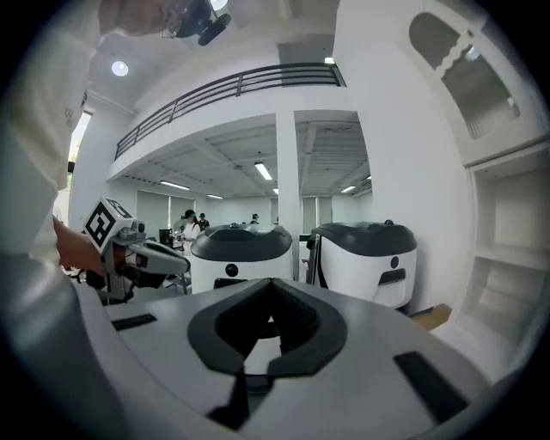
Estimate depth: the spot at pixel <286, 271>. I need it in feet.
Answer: 1.8 feet
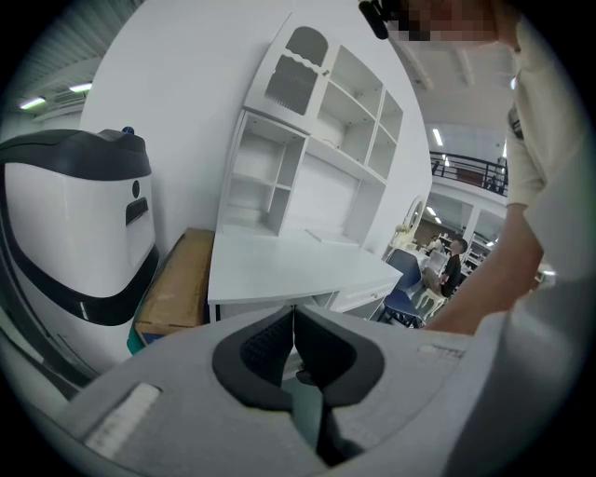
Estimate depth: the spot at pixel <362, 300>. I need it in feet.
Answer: 2.0 feet
